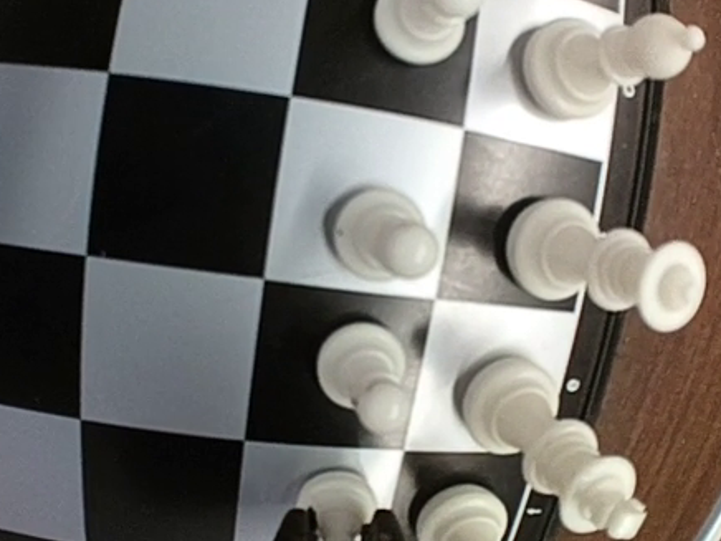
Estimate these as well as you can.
(1) Tell me the distance between the camera and the white pawn located at x=336, y=500.
Solution: ~10.1cm
(2) Distance, the white pawn located at x=336, y=500 to the spot at x=531, y=121?
Solution: ~8.1cm
(3) Along the optical axis, what's the offset from the spot at x=663, y=42 to the spot at x=364, y=224?
Solution: ~2.2cm
(4) Find the distance between the spot at x=224, y=202 and the camera.
Solution: ~9.1cm
